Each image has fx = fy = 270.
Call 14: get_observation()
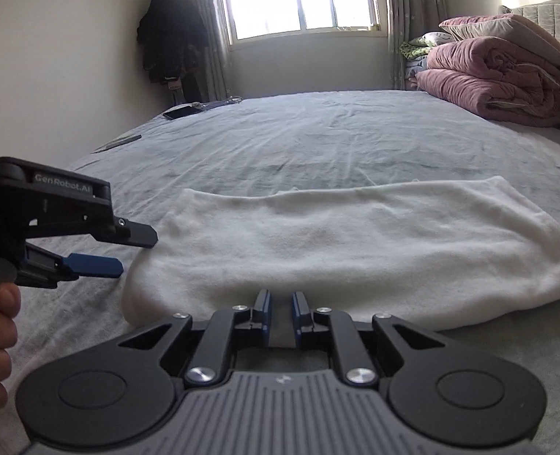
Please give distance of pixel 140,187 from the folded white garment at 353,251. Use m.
0.37 metres

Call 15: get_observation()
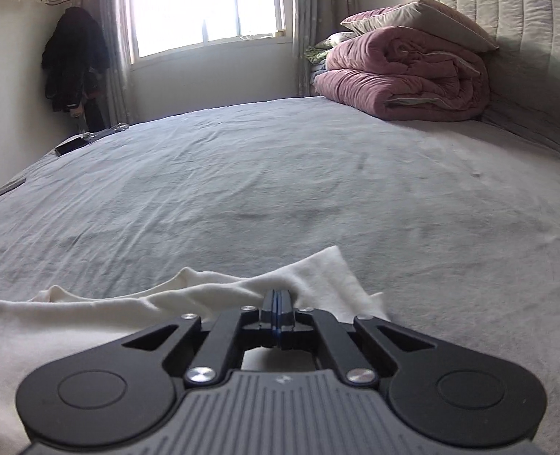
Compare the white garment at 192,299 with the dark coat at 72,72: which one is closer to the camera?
the white garment

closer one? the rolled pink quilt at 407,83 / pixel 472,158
pixel 472,158

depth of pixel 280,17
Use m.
1.87 metres

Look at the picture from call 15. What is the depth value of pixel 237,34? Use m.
1.99 metres

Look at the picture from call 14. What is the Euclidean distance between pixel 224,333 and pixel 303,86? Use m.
2.54 metres

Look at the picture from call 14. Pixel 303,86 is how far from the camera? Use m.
2.24 metres

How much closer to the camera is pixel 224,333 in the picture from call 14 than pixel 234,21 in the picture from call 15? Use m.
1.84 metres

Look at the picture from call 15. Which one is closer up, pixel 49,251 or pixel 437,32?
pixel 49,251

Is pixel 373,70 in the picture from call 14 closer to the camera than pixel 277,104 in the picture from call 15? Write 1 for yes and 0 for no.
0

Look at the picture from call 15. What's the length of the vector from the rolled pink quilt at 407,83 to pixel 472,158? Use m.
0.41 metres

